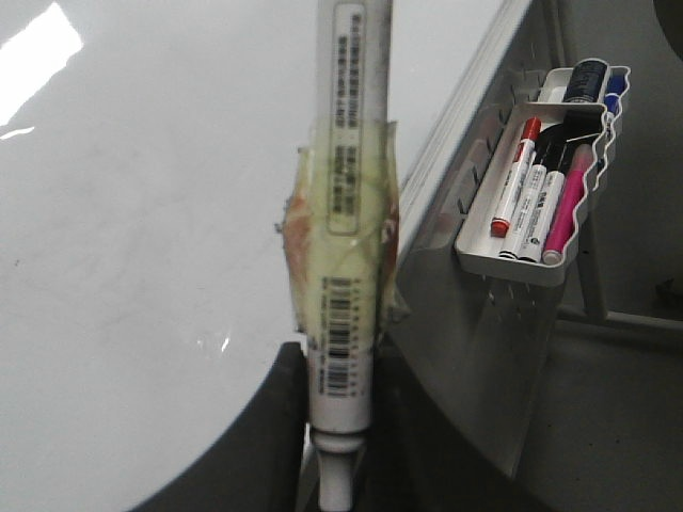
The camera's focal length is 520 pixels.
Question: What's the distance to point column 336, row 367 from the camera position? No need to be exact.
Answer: The camera is 10 cm from point column 336, row 367.

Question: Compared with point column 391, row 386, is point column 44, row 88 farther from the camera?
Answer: Yes.

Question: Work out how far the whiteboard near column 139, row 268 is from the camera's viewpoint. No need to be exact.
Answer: Around 21 cm.

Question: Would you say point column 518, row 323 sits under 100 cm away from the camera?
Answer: Yes.

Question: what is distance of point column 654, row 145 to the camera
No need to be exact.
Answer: 119 cm.

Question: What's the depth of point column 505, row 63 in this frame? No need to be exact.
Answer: Its depth is about 37 cm.

